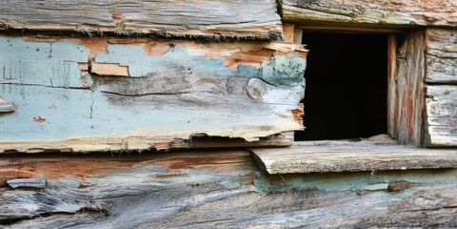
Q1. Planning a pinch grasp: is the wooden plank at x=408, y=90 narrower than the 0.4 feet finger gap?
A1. Yes.

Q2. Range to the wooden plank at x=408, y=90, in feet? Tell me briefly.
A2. Estimated at 4.8 feet.

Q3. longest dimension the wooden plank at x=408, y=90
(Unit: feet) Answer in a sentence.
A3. That's around 0.8 feet.

